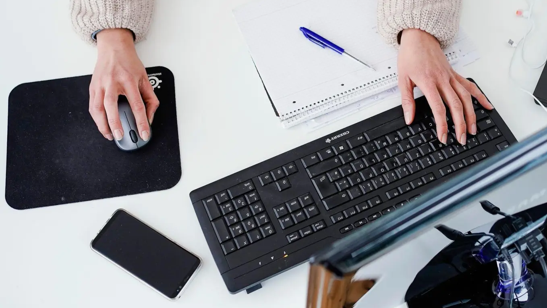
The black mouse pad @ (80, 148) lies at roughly 115.5 centimetres from the camera.
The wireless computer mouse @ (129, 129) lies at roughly 115.1 centimetres from the camera.
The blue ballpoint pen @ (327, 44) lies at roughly 121.6 centimetres from the camera.
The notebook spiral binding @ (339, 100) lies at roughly 118.6 centimetres from the camera.
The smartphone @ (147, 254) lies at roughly 108.4 centimetres from the camera.
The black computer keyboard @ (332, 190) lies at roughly 110.4 centimetres from the camera.
